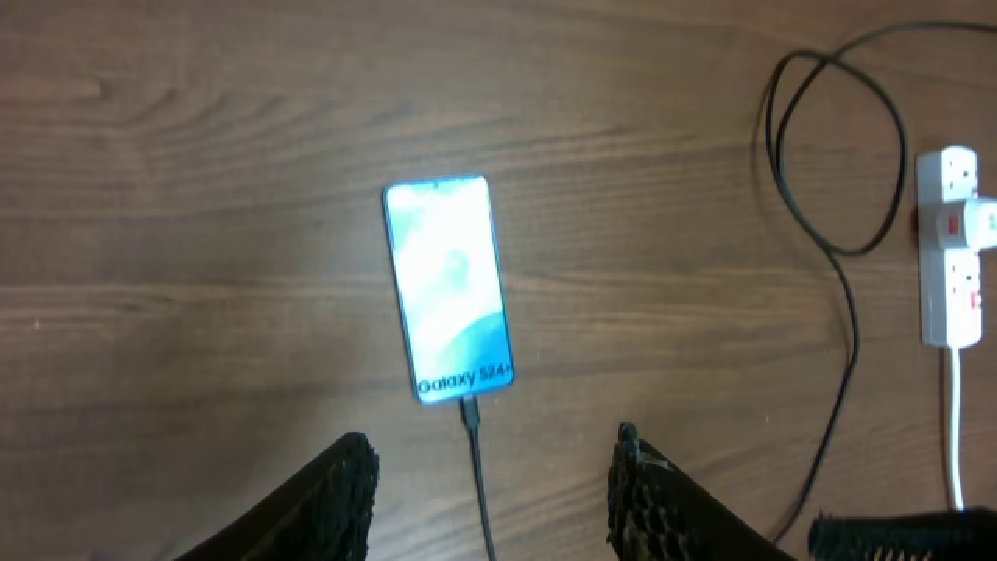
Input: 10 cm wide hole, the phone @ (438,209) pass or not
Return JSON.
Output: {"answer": true}
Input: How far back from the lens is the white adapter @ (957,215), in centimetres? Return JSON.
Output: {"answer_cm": 49.2}
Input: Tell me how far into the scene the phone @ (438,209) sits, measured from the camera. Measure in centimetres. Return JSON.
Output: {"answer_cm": 36.0}
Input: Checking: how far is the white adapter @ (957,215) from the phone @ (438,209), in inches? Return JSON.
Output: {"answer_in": 20.1}
